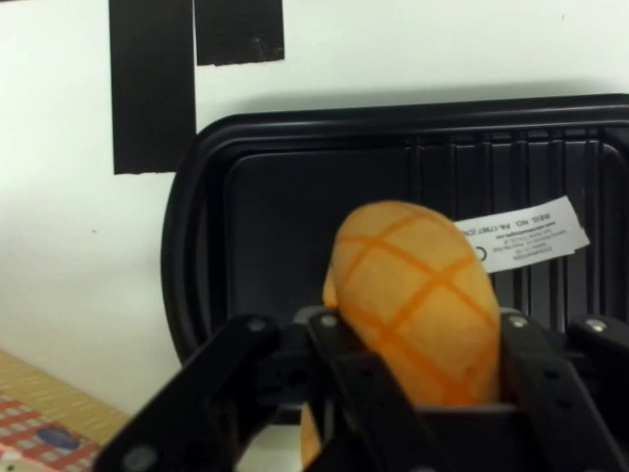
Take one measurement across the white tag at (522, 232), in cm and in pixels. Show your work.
Physical size ≈ 2.8 cm
Opposite edges: (517, 210), (530, 264)
Apparent size = √((530 - 517)² + (264 - 210)²) = 56 px
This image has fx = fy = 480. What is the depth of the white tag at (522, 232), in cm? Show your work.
Depth = focal length × physical size / apparent size = 480 × 2.8 / 56 = 24.0 cm
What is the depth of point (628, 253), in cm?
23.7
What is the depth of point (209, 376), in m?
0.10
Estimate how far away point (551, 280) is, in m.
0.24
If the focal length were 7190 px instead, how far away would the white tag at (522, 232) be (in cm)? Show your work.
Depth = focal length × physical size / apparent size = 7190 × 2.8 / 56 = 359.5 cm
